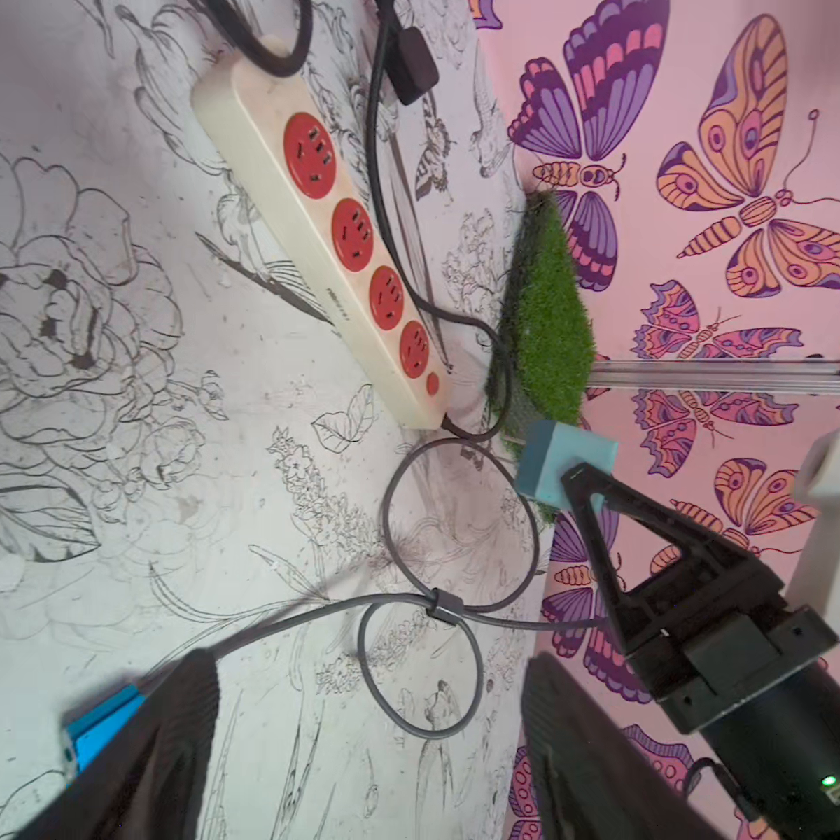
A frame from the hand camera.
<question>How far forward of the tool tip is the cream power strip at pixel (259, 117), along the tool axis, in centimetres? Leave out the unit.</question>
<answer>18.1</answer>
<question>Does the cream power strip at pixel (259, 117) appear on the right-hand side relative to the gripper?</question>
<answer>no</answer>
<question>How much up-down offset separates the cream power strip at pixel (259, 117) from the TCP's approach line in the tool frame, in centimetres? Leave out the unit. Count up as positive.</question>
<answer>+10.3</answer>
